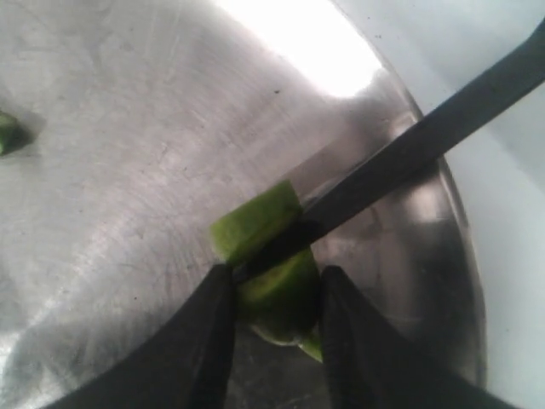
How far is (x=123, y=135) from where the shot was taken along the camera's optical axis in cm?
12.0

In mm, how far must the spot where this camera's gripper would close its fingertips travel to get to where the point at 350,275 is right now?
24

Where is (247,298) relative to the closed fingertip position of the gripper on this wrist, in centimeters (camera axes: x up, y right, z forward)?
(0.2, -0.8, -0.9)

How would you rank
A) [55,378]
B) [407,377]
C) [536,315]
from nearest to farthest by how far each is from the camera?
[407,377]
[55,378]
[536,315]

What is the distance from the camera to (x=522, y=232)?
13.8cm

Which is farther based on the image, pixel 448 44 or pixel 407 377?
pixel 448 44

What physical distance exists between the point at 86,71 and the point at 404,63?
0.326 feet

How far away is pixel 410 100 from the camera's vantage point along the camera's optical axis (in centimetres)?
13.9

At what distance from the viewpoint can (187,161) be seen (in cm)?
12.2

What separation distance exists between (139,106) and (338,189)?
63 mm

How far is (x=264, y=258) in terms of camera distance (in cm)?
11.5

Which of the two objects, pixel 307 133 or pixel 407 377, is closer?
pixel 407 377

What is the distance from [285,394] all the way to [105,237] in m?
0.065

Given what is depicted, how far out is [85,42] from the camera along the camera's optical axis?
0.402ft

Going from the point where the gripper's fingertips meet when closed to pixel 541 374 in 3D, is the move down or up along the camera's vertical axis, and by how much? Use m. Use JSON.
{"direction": "down", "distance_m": 0.027}

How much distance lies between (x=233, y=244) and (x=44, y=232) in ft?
0.164

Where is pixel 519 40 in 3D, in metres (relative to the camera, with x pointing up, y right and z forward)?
(0.051, 0.087, 0.148)

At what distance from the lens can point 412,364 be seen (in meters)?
0.072

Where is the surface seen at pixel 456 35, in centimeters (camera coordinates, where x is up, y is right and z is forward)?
(5.1, 6.4, 14.5)

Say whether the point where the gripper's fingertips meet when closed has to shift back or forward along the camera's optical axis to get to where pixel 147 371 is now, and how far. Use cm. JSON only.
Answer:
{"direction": "back", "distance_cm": 5.0}

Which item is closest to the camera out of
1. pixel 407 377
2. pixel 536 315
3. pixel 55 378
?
pixel 407 377

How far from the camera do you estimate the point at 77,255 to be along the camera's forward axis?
0.369 ft

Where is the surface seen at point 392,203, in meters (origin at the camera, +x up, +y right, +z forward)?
(-0.006, 0.038, 0.132)

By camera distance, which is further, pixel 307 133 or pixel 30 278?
pixel 307 133

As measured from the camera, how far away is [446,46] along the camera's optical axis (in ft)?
0.472

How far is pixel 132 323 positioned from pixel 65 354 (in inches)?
0.68

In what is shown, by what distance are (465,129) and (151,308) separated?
100 mm
